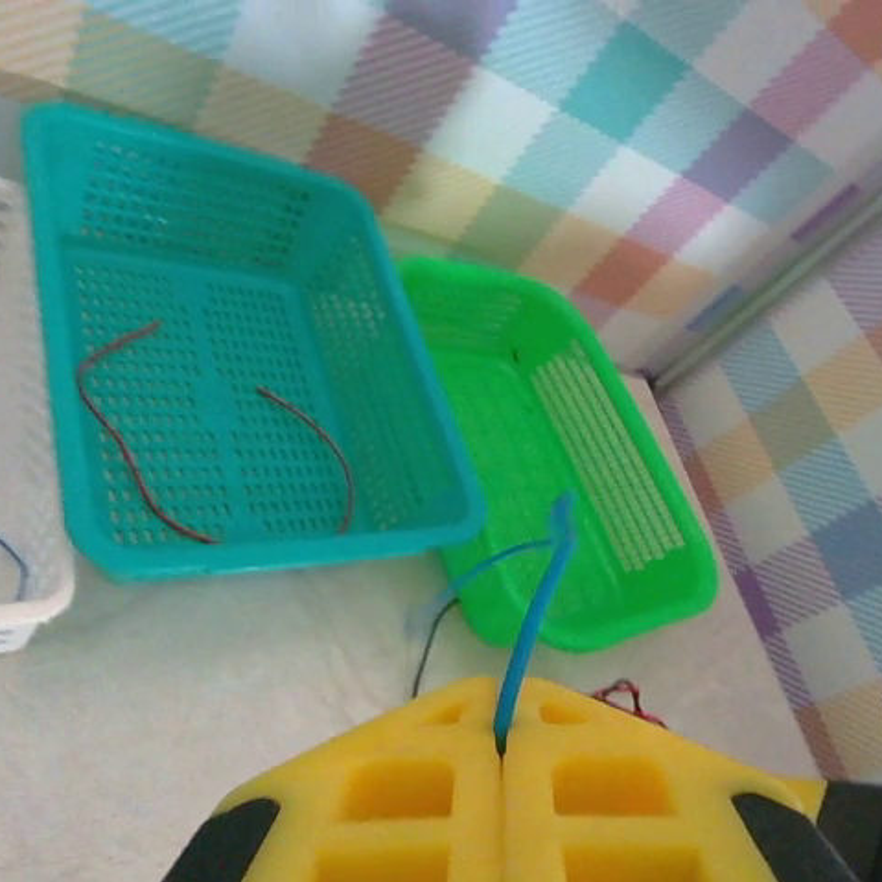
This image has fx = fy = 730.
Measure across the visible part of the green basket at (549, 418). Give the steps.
Physical size ~ 37.0 cm
Opposite edges: (430, 260), (619, 639)
Apparent size = sqrt((619 - 430)**2 + (639 - 260)**2) = 424 px
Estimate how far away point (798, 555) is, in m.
0.879
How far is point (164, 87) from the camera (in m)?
0.523
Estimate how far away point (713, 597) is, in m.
0.639
